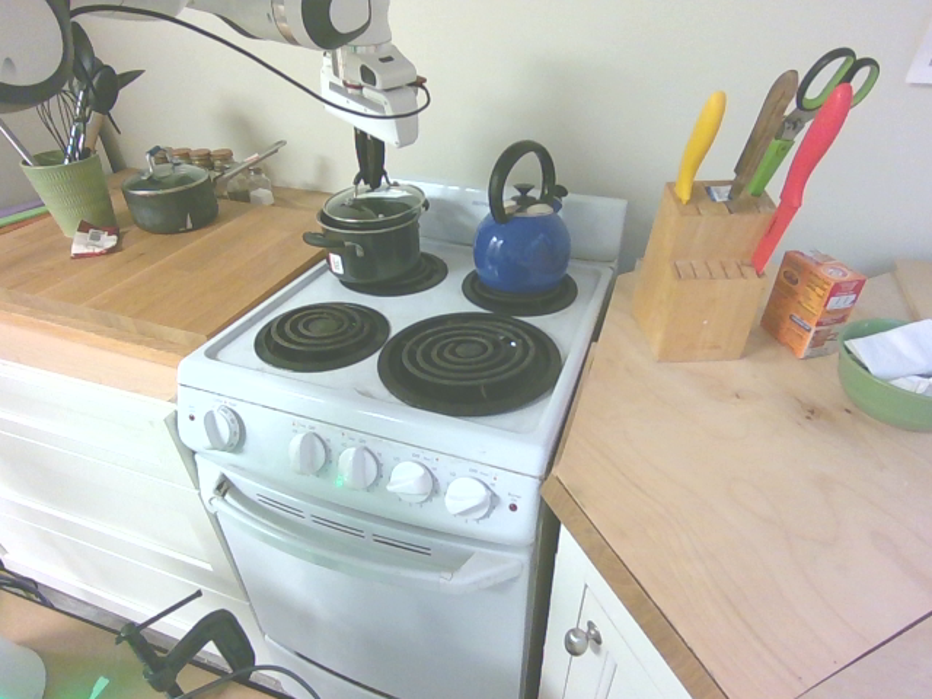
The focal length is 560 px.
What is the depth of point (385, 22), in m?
0.741
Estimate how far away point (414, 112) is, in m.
0.771
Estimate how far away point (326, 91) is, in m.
0.857
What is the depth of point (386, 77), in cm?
72.9
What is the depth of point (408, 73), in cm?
74.7
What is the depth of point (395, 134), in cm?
77.3
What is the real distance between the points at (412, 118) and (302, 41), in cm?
16.7
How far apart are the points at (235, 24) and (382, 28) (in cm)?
18.1
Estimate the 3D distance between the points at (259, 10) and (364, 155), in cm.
24.6
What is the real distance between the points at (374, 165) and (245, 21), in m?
0.253
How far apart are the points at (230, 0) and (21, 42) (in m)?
0.386
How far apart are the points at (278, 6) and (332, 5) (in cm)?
6.3
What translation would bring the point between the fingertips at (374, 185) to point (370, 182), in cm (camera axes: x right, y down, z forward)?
-0.4, 0.0, -1.6
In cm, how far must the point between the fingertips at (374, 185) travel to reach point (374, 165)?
4.5
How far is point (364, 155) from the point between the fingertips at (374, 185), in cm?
5.4
